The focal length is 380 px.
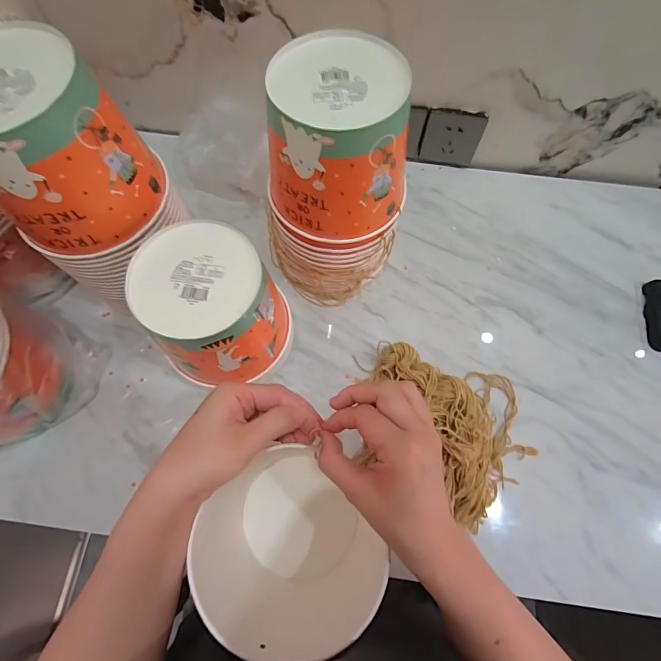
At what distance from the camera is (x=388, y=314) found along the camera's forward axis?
1.753 feet

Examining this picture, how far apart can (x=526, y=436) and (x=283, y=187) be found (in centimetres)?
41.5

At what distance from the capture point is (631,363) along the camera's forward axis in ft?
1.68

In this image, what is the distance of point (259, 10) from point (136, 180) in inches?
10.79

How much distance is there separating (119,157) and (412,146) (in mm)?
426

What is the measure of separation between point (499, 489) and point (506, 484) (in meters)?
0.01

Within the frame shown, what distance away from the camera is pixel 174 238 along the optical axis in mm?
382

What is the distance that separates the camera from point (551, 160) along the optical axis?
60.4 cm

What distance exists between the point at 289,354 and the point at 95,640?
323 mm

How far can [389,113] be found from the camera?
322mm

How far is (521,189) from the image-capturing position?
2.005 ft

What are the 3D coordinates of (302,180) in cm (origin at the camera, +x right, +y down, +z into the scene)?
(-2.7, -14.6, 36.8)

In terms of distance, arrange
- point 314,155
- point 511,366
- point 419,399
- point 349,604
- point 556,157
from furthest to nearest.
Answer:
point 556,157, point 511,366, point 349,604, point 314,155, point 419,399

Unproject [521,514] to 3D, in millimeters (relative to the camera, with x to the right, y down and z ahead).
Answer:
(224, 215, 444)

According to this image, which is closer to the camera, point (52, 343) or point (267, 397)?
point (267, 397)

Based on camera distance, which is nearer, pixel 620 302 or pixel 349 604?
pixel 349 604

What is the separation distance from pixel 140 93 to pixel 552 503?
2.678 feet

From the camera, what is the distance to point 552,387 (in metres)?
0.49

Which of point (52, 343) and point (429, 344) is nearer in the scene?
point (52, 343)

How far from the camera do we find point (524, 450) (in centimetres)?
46.4

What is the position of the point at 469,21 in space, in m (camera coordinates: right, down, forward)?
(0.175, -0.387, 0.474)

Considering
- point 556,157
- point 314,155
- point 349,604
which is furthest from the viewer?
point 556,157

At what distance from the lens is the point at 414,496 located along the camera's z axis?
265mm
